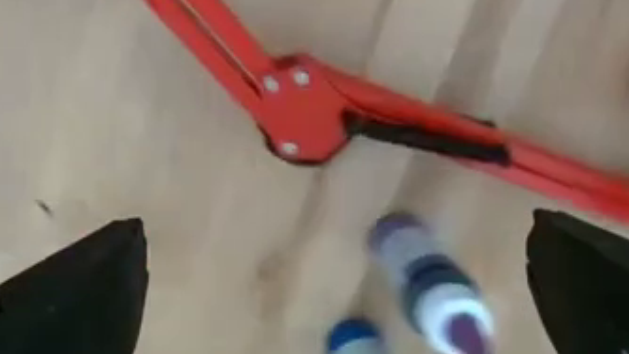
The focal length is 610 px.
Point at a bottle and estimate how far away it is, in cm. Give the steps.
Location: (449, 313)
Edges: (405, 309), (466, 275)
Apparent span = sqrt((466 - 405)^2 + (309 - 275)^2) = 70 px
Real span: about 3.1 cm
Distance from the camera = focal length * real span / apparent span = 610 * 3.1 / 70 = 27.0 cm
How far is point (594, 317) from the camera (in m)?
0.086
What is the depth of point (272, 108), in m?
0.285
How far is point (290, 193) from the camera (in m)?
0.338
